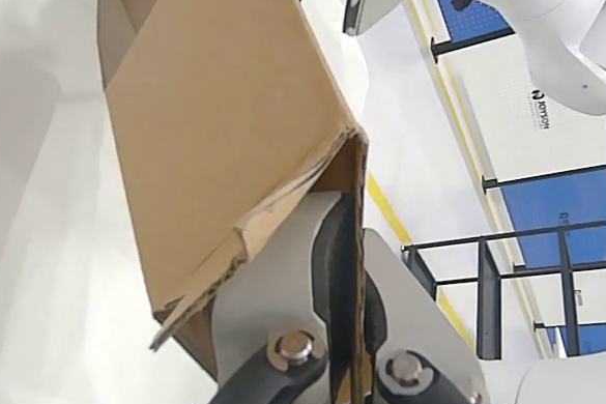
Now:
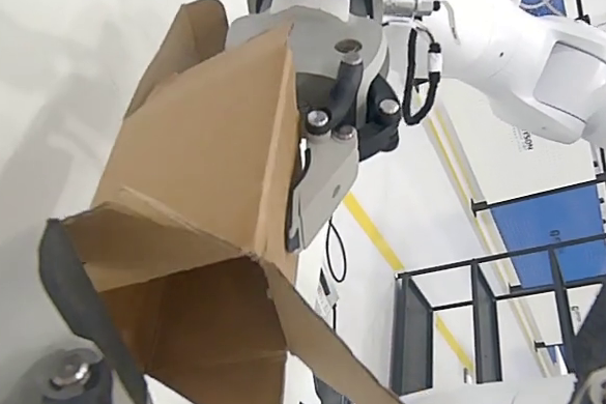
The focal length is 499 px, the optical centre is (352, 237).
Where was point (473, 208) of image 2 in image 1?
[484, 185]
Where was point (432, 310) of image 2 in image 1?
[436, 284]
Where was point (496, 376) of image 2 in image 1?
[496, 354]
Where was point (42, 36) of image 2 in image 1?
out of view
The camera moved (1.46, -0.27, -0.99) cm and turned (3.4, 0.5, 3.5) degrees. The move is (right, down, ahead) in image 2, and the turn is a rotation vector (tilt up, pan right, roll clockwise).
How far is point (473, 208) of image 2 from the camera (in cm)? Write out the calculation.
Match in image 1: (484, 185)
Lens distortion: small
Without the rotation = (484, 185) rotated by (-3.4, -0.5, -3.5) degrees = (476, 207)
Parallax in x = 476 − 473 = 3 px, too small to triangulate
Estimated depth ≈ 393.9 cm
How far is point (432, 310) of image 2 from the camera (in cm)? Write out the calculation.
Match in image 1: (436, 284)
Lens distortion: small
Without the rotation = (436, 284) rotated by (-3.4, -0.5, -3.5) degrees = (436, 309)
Parallax in x = 436 − 432 = 4 px, too small to triangulate
Estimated depth ≈ 248.7 cm
